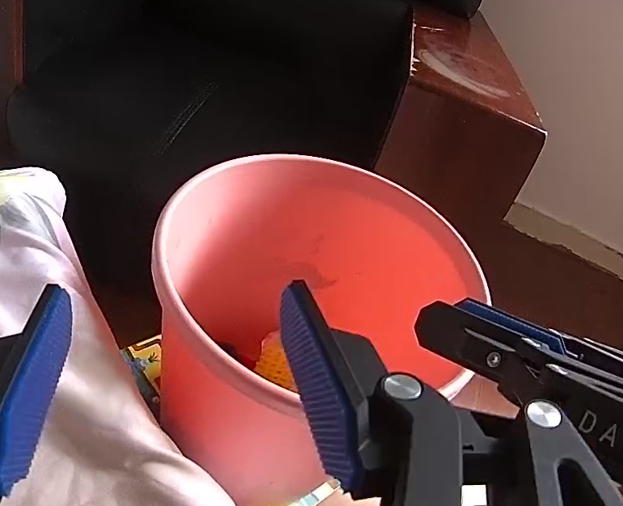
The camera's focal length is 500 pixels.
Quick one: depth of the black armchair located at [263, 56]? 93 cm
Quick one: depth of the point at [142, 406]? 23 cm
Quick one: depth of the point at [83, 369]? 23 cm
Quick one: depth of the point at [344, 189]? 40 cm
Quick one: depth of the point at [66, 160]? 62 cm
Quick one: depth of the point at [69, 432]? 21 cm
